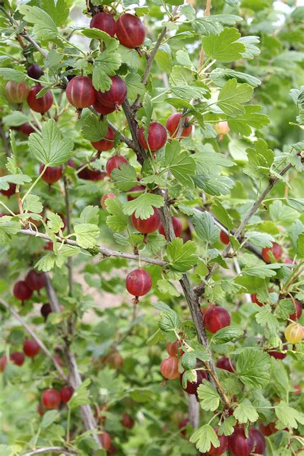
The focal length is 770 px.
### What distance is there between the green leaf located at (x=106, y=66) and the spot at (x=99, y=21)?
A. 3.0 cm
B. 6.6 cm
A. 3.0 cm

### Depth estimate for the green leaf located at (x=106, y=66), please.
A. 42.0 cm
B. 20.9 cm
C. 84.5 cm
A. 42.0 cm

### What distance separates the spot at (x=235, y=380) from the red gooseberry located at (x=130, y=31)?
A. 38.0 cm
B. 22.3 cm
B. 22.3 cm

